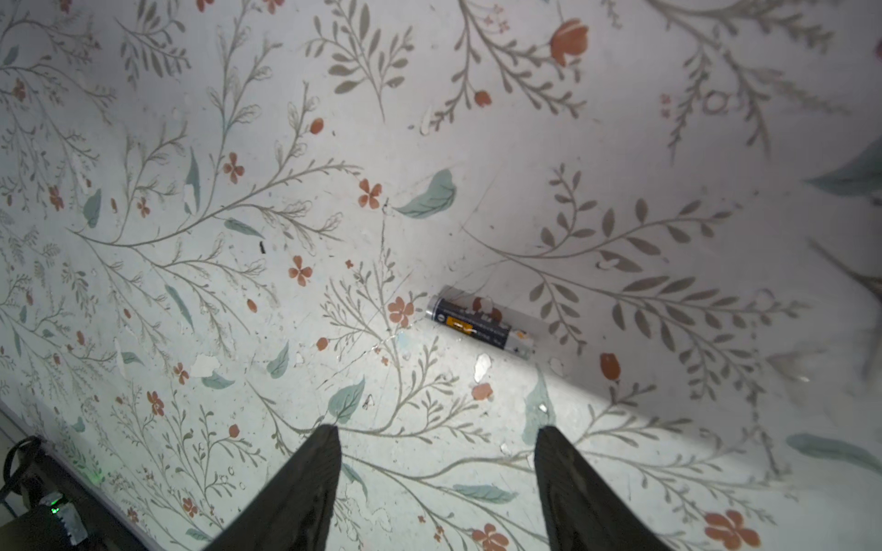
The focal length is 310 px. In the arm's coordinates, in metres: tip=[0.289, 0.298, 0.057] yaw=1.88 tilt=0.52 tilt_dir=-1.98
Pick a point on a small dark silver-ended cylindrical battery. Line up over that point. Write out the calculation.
Small dark silver-ended cylindrical battery: pixel (479, 323)
Spot straight below the gripper: (471, 383)
Offset right in the picture ≈ 0.006 m
Offset up in the picture ≈ 0.028 m
Picture right, in the arm's axes = (cos(yaw), sin(yaw)) = (cos(1.88), sin(1.88)) = (-0.304, 0.953)
Picture up, in the arm's axes = (-sin(yaw), cos(yaw)) = (-0.953, -0.304)
Move = offset right * picture right + offset up * picture up = 0.006 * (-0.304, 0.953) + 0.028 * (-0.953, -0.304) = (-0.029, -0.003) m
Target = tip + move = (0.289, 0.298) + (-0.029, -0.003) = (0.260, 0.295) m
Distance to move = sqrt((-0.029)^2 + (-0.003)^2) = 0.029 m
Lined up already (within 0.02 m)? 0.029 >= 0.02, so no
